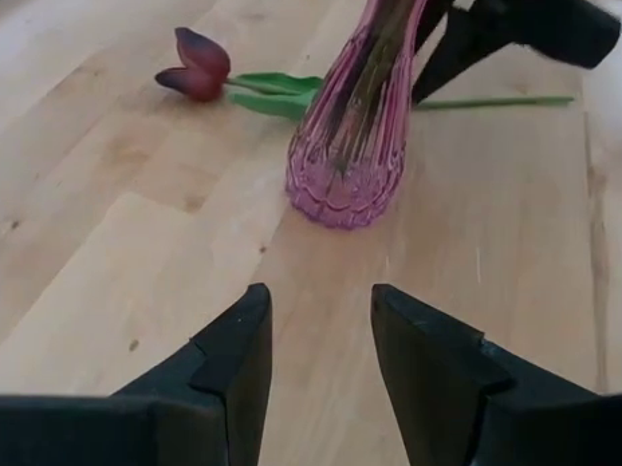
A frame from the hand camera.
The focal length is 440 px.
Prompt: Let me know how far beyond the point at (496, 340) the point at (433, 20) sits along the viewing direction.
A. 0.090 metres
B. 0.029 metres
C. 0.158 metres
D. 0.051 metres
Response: A.

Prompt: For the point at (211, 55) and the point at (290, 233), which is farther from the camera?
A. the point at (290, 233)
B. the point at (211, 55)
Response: B.

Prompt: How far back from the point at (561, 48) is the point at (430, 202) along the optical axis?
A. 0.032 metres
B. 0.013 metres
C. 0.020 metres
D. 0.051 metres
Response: D.

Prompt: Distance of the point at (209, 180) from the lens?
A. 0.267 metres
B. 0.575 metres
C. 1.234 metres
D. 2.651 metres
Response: A.

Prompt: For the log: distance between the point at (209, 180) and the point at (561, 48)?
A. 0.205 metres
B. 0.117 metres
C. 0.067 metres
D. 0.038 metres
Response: A.

